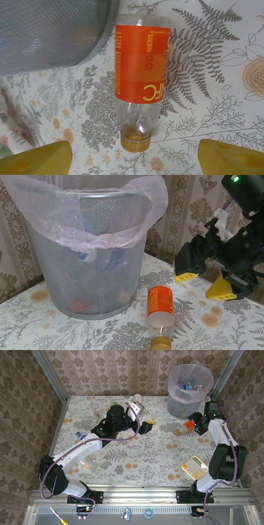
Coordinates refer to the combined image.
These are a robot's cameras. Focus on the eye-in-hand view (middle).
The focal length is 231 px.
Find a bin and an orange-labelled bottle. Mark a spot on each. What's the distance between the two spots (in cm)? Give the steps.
Bin: pixel (96, 280), depth ≈ 43.5 cm
Orange-labelled bottle: pixel (160, 311), depth ≈ 46.9 cm
Difference across the image ≈ 13.7 cm
Depth difference = 46.9 - 43.5 = 3.4 cm
Straight-line distance = √(difference across the image² + depth difference²) = √(13.7² + 3.4²) = 14.1 cm
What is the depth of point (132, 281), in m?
0.51
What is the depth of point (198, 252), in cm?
34.8
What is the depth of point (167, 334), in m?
0.46
